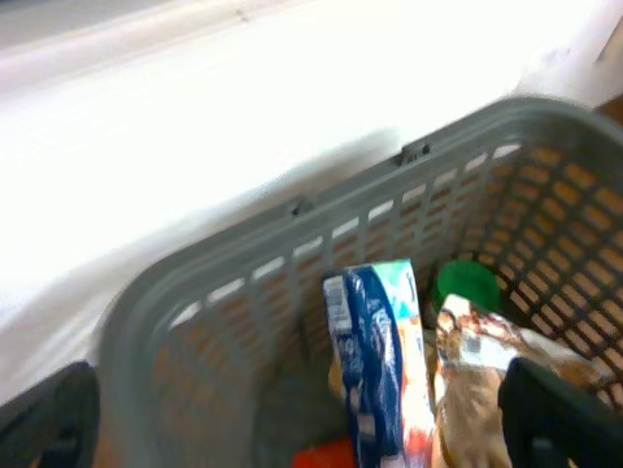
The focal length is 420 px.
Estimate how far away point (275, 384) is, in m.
0.48
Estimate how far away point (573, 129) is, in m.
0.37
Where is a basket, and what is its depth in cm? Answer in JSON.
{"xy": [528, 193], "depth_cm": 42.2}
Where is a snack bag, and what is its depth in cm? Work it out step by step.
Pixel: (369, 291)
Edges: (342, 373), (424, 361)
Apparent size = sqrt((424 - 342)^2 + (373 - 361)^2) = 83 px
Actual size: about 7.3 cm
Distance from the camera = focal length * actual size / apparent size = 420 * 7.3 / 83 = 36.9 cm
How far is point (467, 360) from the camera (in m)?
0.37
